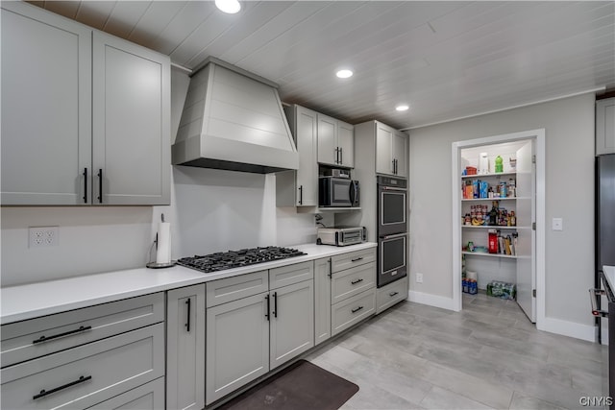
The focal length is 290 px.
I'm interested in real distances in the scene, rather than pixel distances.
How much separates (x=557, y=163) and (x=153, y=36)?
151 inches

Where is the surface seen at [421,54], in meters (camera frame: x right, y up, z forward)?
(0.84, 1.12, 2.14)

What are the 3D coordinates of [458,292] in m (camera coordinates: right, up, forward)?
(1.93, -1.11, 3.69)

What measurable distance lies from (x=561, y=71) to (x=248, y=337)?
3270mm

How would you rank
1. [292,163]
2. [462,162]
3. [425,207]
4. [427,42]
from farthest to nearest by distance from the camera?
1. [462,162]
2. [425,207]
3. [292,163]
4. [427,42]

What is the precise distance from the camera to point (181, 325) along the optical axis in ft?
5.65

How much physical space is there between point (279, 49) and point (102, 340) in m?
2.07

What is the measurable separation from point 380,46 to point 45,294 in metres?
2.48

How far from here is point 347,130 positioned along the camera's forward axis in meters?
3.53

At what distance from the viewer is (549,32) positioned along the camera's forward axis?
6.07 feet

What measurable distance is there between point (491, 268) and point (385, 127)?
305 cm

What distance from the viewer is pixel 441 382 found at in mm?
2223

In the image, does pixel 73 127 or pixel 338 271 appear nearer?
pixel 73 127

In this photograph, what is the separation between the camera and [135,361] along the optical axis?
1.55 m

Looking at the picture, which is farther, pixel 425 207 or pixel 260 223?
pixel 425 207

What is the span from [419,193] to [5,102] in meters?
3.99

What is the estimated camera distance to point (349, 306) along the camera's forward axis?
300cm

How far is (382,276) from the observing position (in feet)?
11.4

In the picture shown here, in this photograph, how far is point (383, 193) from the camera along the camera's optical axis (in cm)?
352

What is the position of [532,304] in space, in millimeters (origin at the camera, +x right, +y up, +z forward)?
(2519, -1117, 3238)

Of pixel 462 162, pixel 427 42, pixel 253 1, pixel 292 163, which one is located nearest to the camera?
pixel 253 1

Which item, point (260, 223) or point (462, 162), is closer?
point (260, 223)

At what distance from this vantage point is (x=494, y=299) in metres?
4.25
